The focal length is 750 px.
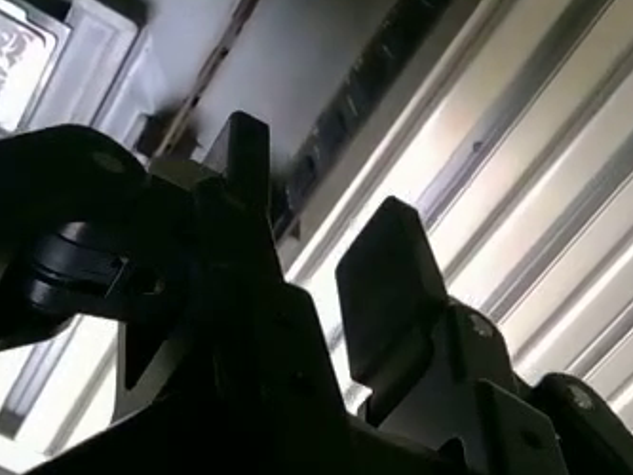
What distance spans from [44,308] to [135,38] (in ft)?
0.375

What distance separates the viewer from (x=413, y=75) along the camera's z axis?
208 millimetres

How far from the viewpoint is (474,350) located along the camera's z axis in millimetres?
111

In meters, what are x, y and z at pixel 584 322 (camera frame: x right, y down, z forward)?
(0.089, 0.028, 0.253)

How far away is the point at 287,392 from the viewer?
78mm

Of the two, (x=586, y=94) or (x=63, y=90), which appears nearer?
(x=63, y=90)

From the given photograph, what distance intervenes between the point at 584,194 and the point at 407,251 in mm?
118

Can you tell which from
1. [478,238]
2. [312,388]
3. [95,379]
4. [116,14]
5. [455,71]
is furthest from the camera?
[95,379]

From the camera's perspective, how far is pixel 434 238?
23.7cm

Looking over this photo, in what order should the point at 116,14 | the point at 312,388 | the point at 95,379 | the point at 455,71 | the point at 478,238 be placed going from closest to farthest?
the point at 312,388
the point at 116,14
the point at 455,71
the point at 478,238
the point at 95,379

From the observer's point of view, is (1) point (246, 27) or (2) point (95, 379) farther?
(2) point (95, 379)

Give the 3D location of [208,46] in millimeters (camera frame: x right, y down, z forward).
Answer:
(-29, -51, 198)

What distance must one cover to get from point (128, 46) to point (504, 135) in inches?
4.32

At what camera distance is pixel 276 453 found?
0.069m

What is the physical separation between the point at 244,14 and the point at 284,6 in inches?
0.42

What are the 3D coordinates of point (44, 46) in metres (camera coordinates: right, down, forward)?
(-0.070, -0.049, 0.188)

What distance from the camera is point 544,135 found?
221mm

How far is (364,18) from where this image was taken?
196mm

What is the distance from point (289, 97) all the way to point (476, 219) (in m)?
0.071

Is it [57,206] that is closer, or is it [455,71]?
[57,206]

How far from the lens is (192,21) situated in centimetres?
19.5

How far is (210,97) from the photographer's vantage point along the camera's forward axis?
0.205 m

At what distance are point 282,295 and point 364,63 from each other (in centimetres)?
12.1
